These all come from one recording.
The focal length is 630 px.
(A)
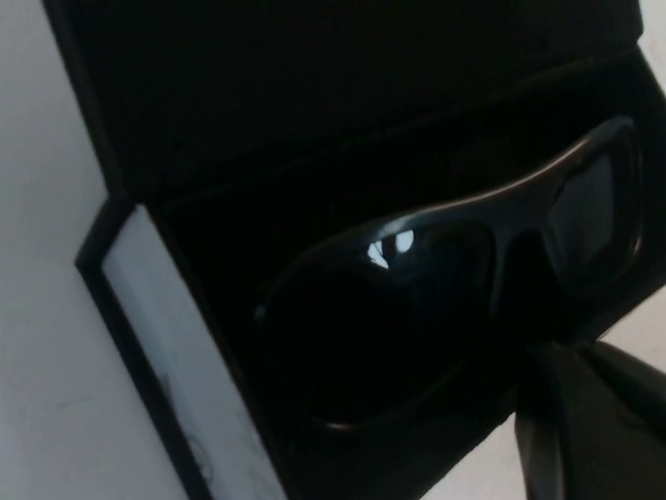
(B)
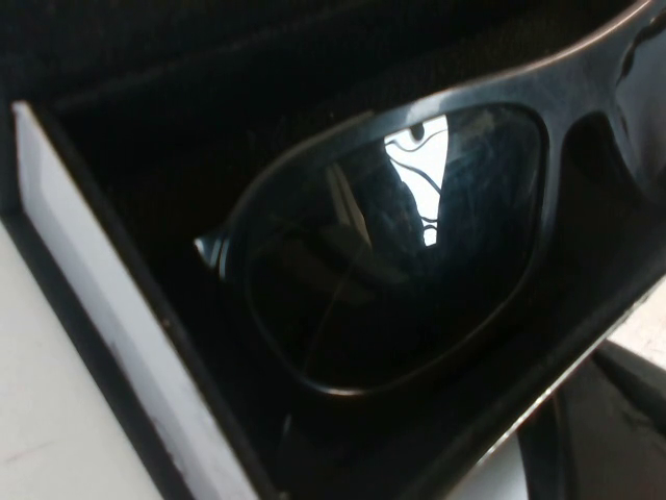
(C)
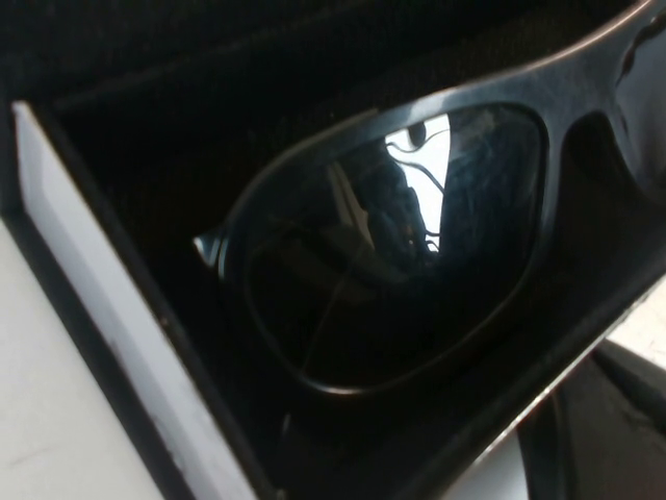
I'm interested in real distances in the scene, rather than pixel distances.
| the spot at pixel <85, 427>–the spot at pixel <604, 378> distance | 8 cm |
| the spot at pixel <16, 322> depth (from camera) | 11 cm |
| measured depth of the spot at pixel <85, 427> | 10 cm |
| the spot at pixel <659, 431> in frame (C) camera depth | 8 cm |
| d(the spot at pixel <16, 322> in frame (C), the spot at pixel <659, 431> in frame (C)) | 10 cm |
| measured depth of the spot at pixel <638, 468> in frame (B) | 7 cm |
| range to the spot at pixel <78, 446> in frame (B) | 10 cm |
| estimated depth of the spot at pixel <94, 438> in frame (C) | 10 cm |
